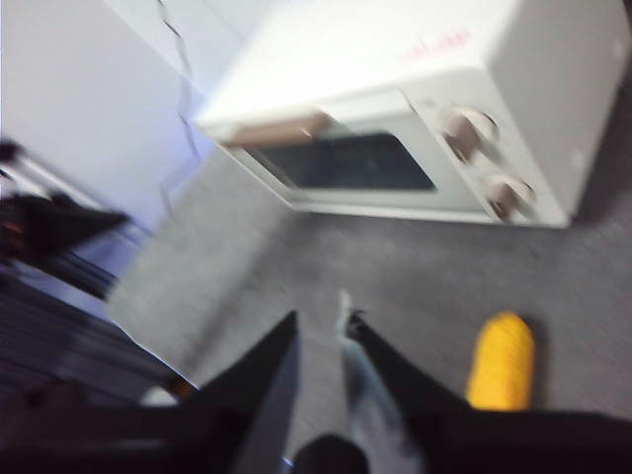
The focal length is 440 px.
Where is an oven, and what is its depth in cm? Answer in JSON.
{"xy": [415, 118], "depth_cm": 31.4}
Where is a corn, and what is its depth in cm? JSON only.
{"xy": [502, 359], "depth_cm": 32.4}
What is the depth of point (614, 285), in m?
0.334
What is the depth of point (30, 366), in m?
1.394
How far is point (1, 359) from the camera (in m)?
1.336
